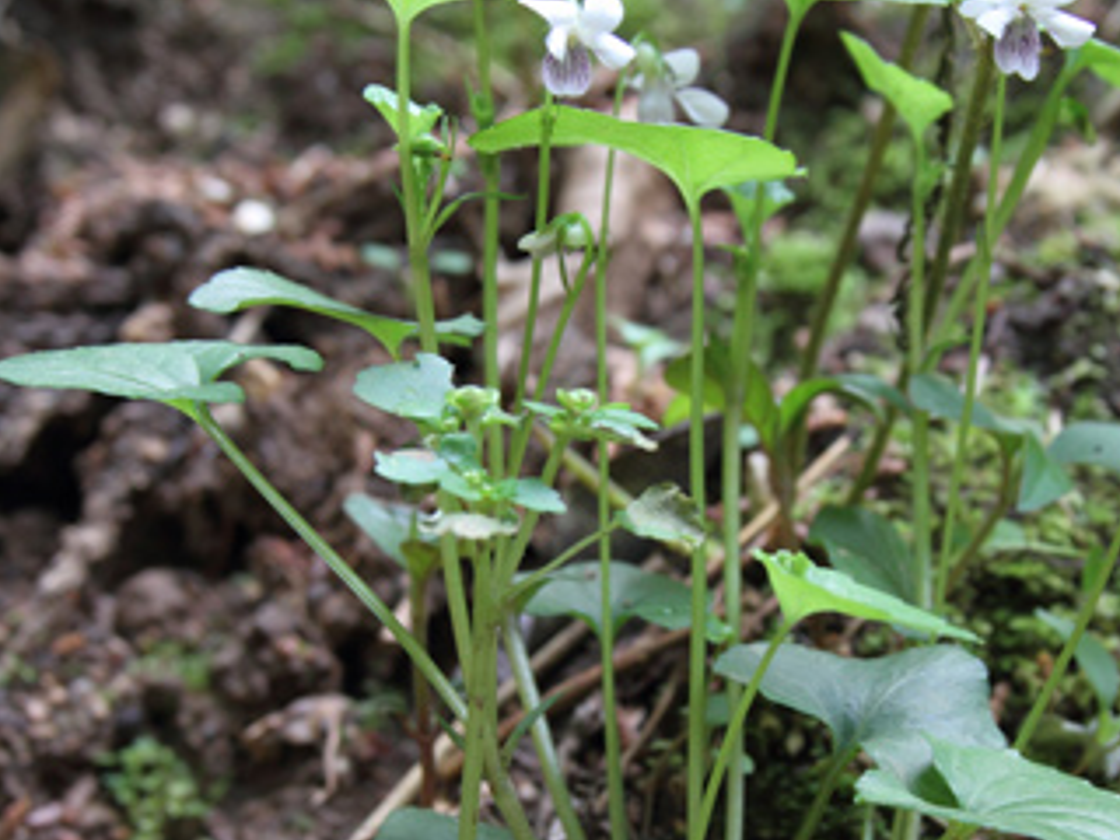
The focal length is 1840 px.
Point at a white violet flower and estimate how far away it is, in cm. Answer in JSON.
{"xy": [1027, 22], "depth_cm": 23.3}
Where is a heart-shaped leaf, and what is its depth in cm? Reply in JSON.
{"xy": [148, 369], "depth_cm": 23.1}
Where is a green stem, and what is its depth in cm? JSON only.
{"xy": [694, 729], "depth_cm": 24.6}
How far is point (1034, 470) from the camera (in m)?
0.29
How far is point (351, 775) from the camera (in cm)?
34.0
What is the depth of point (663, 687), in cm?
31.8
